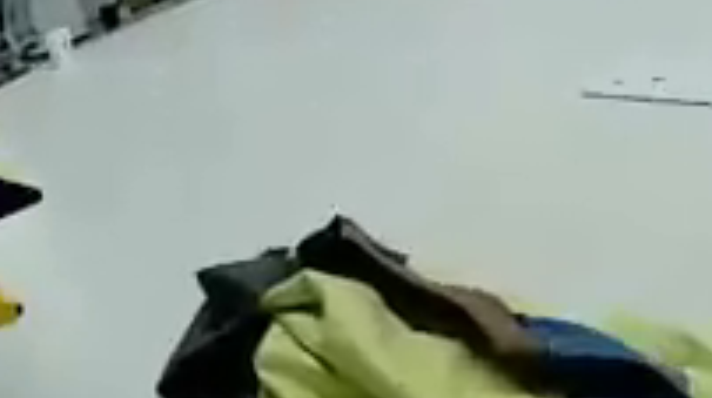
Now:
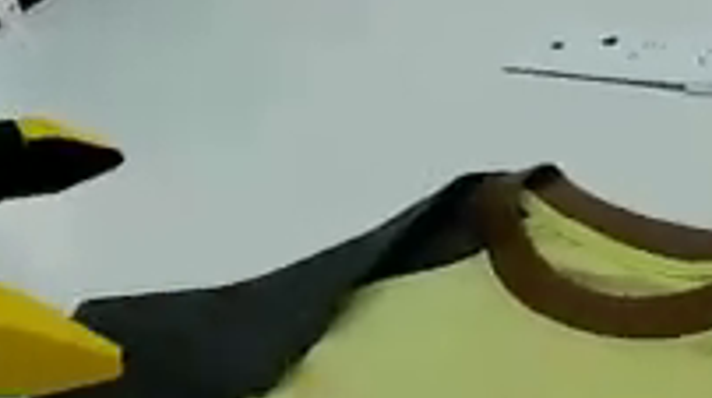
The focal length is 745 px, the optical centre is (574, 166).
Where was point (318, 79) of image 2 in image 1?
[430, 99]
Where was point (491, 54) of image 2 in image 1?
[569, 86]
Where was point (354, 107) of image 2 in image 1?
[469, 115]
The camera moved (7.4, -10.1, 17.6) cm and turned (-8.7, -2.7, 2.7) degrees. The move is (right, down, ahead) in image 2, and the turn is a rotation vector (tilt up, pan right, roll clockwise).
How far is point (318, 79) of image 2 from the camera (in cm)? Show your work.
Same point in image 1: (430, 99)
Lens distortion: too large to triangulate
Depth ≈ 51.4 cm
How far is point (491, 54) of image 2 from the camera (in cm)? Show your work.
Same point in image 1: (569, 86)
Lens distortion: small
Without the rotation = (569, 86) rotated by (8.7, 2.7, -2.7) degrees = (598, -32)
Parallax in x = 598 - 491 = 107 px
Pixels from centre = 598 - 574 = 24 px
Depth = (focal length * move right - pixels from centre * move ahead) / parallax = (745 * 7.4 - 24 * 17.6) / 107 = (5513 - 422.4) / 107 = 5090.6 / 107 = 47.6 cm
